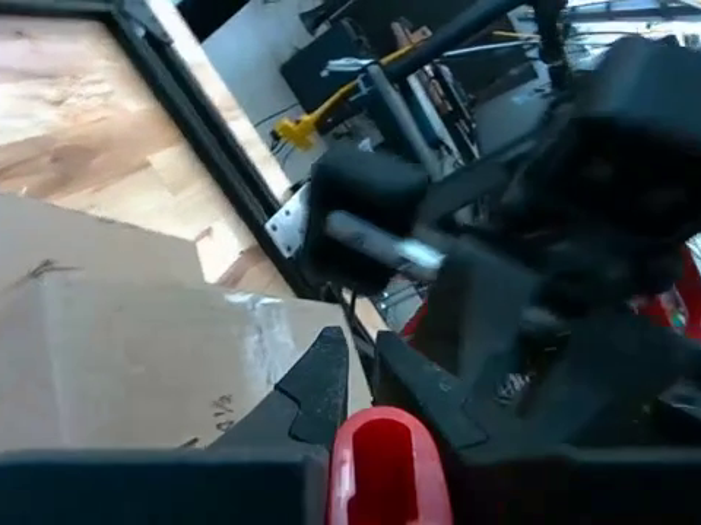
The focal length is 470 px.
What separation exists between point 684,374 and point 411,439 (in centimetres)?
12.1

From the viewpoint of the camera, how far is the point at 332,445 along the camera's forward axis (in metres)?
0.060

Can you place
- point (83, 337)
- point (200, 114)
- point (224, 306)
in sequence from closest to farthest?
point (83, 337)
point (224, 306)
point (200, 114)

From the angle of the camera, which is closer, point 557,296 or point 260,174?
point 557,296

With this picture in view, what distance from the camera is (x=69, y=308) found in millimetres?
164

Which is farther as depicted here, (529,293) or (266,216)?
(266,216)

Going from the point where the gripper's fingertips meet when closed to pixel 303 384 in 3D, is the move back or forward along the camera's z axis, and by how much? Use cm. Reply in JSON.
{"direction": "back", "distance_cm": 3.4}

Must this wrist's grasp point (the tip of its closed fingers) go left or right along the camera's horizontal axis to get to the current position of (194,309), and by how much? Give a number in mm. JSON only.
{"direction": "left", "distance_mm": 75}

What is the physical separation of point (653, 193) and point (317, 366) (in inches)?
4.87

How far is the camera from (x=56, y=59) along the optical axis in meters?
0.375

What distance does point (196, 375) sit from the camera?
8.04 inches

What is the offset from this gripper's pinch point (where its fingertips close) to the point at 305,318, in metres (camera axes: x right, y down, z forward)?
(-0.031, 0.016, 0.196)

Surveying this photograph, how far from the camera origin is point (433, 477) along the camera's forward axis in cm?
5.9

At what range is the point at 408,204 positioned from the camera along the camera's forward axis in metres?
0.183

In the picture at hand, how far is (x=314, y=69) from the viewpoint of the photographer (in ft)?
9.194

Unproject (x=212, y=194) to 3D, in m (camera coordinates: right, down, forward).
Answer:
(-0.146, -0.072, 0.490)

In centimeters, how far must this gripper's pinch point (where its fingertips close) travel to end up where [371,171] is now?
8.9

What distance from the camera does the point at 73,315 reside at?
16.4 cm

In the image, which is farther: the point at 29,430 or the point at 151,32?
the point at 151,32

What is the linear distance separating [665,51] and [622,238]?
55 mm

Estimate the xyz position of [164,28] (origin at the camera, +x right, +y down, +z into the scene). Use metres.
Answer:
(-0.210, -0.264, 0.517)

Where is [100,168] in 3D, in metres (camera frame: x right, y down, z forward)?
(-0.203, -0.076, 0.368)

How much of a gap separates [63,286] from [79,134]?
0.256m

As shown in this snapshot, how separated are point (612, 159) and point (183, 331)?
17.5cm

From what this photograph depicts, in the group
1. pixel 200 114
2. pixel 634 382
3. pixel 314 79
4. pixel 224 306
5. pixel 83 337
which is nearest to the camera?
pixel 634 382

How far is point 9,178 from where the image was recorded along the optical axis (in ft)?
0.973

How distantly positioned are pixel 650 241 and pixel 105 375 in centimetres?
19.2
